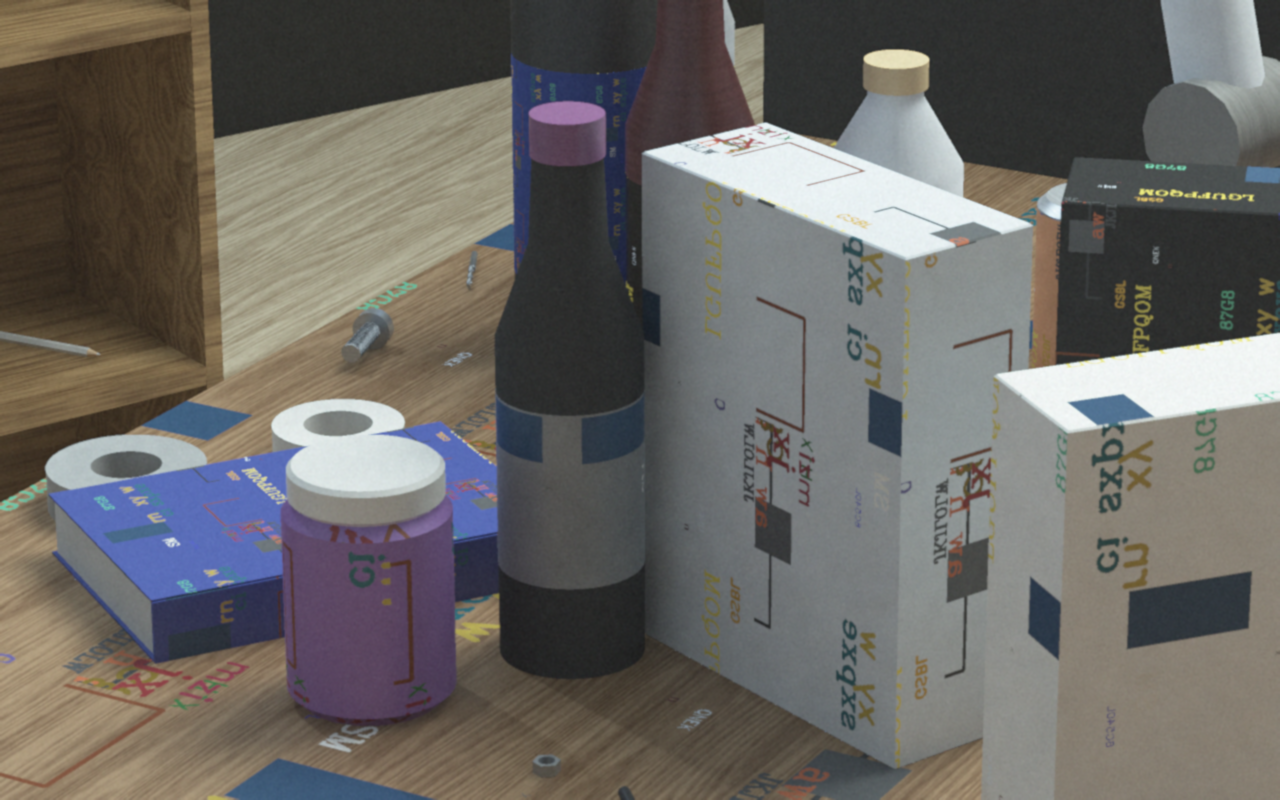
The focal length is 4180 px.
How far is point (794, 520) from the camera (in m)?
1.633
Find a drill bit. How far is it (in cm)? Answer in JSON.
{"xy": [471, 269], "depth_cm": 214.9}
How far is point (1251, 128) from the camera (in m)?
1.966
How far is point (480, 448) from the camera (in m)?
1.928
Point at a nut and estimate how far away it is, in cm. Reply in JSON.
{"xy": [546, 766], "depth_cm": 161.1}
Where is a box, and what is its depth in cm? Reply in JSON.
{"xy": [825, 430], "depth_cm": 160.4}
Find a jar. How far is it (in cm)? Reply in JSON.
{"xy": [368, 580], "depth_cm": 162.6}
